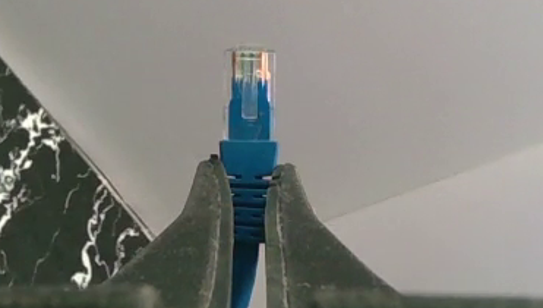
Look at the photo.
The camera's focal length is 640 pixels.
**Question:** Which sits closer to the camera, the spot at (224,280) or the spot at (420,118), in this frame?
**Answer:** the spot at (224,280)

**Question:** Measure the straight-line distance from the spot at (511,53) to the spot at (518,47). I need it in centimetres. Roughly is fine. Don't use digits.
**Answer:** one centimetre

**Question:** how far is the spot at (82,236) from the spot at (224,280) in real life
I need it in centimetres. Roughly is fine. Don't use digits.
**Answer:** seventy centimetres

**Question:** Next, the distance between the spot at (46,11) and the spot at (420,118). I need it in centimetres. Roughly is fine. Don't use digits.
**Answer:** forty-five centimetres

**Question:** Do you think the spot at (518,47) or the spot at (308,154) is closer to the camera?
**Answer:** the spot at (518,47)

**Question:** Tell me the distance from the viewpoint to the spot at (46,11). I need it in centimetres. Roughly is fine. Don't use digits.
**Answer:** seventy centimetres

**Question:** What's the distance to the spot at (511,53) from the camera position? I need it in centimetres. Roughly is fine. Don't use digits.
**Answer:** sixty-eight centimetres

